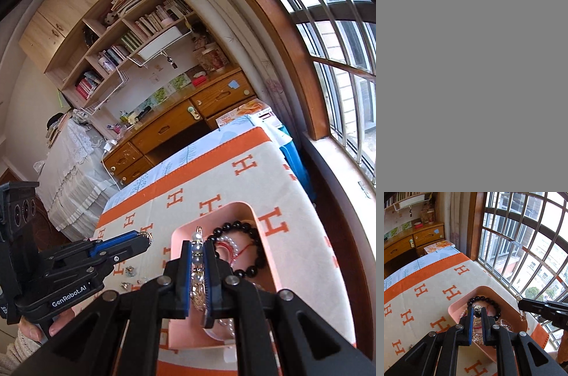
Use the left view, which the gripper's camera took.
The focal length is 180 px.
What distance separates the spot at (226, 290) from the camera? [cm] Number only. 7.1
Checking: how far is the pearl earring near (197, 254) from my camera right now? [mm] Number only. 115
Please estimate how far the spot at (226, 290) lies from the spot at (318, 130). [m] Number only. 0.895
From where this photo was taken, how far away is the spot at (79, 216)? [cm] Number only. 160.6
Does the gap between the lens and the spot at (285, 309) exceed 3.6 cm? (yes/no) Yes.
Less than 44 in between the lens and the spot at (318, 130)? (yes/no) Yes.
